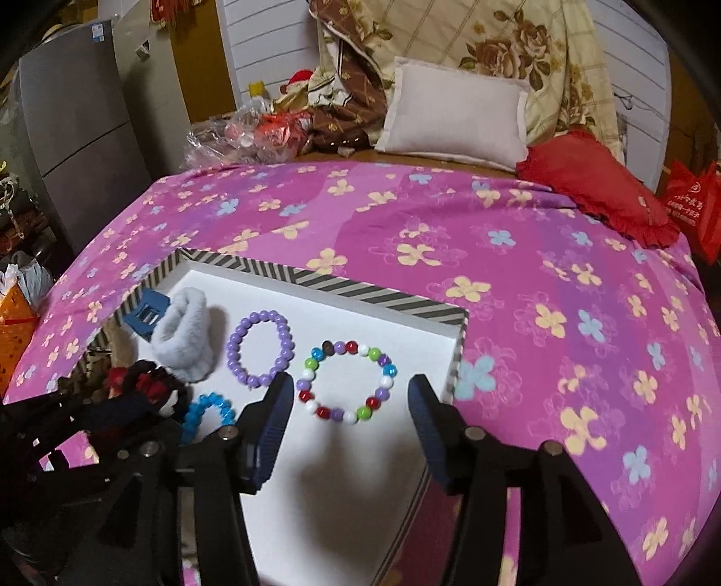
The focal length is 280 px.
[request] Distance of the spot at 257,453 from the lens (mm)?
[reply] 71 millimetres
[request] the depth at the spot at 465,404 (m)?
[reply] 0.173 metres
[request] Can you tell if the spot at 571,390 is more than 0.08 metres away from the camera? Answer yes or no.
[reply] yes
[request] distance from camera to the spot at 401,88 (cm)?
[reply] 61.4 centimetres
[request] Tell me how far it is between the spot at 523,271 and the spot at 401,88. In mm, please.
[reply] 711 millimetres
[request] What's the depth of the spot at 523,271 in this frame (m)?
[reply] 0.254 metres
